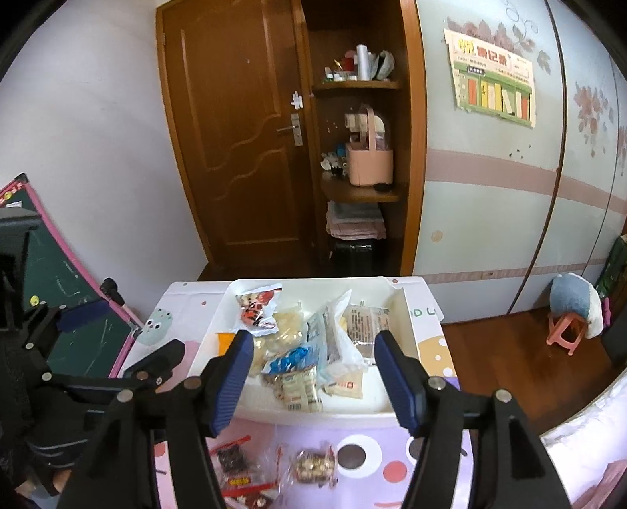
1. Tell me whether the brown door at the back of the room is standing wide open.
No, the brown door is shut.
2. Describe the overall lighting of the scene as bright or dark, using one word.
Bright
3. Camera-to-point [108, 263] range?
about 31.7 inches
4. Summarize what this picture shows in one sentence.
Black and blue robot grippers reach toward a white bin of packaged snacks on a colourful table, with a brown door, open shelves and patterned wardrobe doors behind.
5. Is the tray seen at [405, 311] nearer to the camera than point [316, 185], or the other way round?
the tray seen at [405, 311]
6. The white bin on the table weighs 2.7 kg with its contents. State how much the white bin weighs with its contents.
The white bin weighs 2.7 kg with its contents.
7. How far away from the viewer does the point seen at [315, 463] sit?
about 8.6 inches
